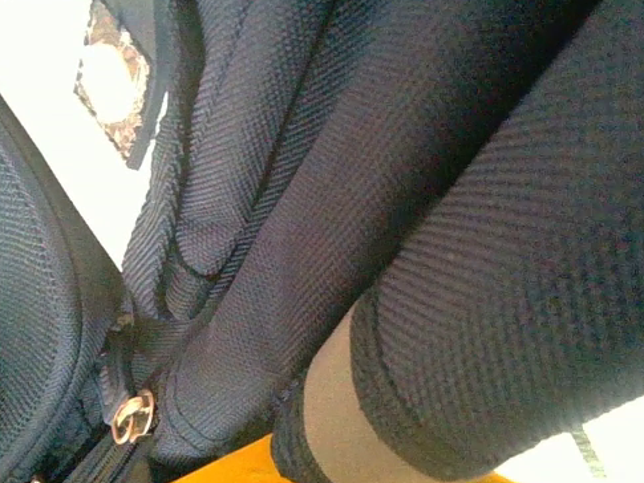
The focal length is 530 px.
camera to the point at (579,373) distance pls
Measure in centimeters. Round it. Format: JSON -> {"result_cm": 5}
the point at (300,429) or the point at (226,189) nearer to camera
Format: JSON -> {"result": "point at (300,429)"}
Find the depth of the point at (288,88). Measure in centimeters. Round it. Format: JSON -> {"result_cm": 8}
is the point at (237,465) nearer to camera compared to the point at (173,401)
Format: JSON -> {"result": true}
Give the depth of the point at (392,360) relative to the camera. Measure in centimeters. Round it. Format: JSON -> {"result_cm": 6}
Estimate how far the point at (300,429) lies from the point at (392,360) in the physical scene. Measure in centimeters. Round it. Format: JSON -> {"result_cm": 2}
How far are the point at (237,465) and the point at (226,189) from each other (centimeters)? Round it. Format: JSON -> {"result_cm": 4}
